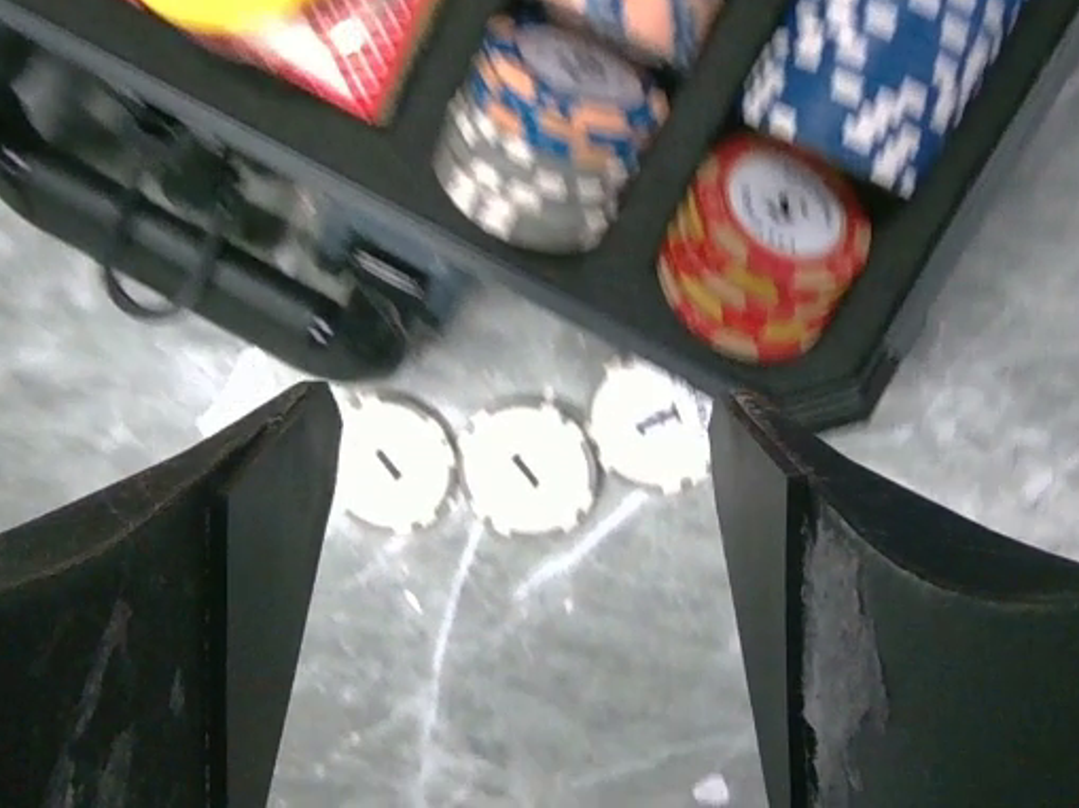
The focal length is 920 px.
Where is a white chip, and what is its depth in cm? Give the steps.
Position in the image: (395, 457)
Opposite edges: (395, 531), (399, 397)
Span in the image = sqrt((399 - 395)**2 + (531 - 397)**2) = 134 px
Real span ~ 4.0 cm
Depth = focal length * real span / span in the image = 920 * 4.0 / 134 = 27.5 cm
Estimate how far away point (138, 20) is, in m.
0.200
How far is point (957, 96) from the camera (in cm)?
17.3
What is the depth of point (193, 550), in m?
0.092
